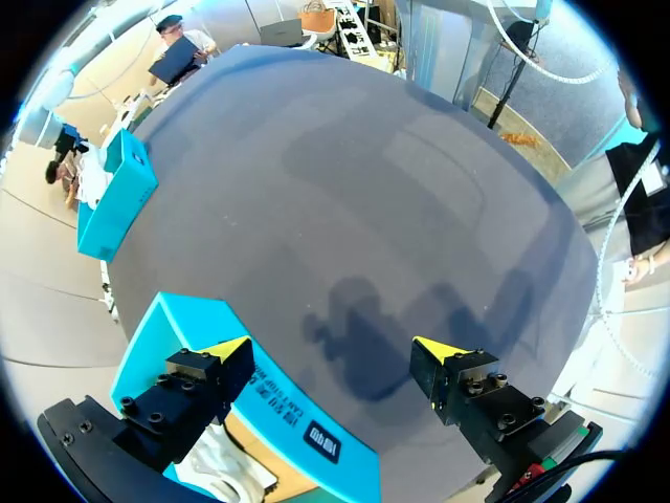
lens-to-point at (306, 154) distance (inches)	15.1
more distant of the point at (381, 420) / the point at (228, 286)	point at (228, 286)
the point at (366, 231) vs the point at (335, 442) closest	point at (335, 442)
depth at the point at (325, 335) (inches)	12.0
